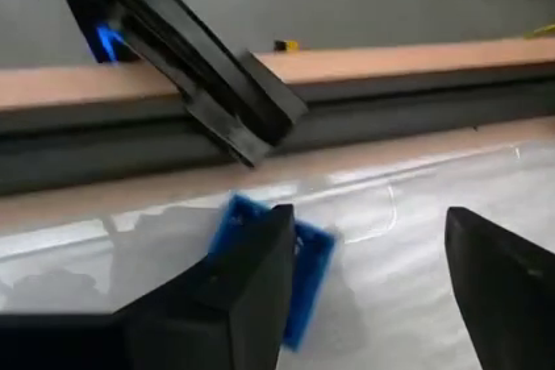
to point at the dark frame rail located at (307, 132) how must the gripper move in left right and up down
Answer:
left: 19 mm; up: 15 mm
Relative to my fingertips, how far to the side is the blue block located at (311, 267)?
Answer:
left: 17 mm
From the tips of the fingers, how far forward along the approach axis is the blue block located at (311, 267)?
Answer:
5 mm
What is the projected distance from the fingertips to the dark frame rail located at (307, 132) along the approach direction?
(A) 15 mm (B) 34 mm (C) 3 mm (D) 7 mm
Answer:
(B)
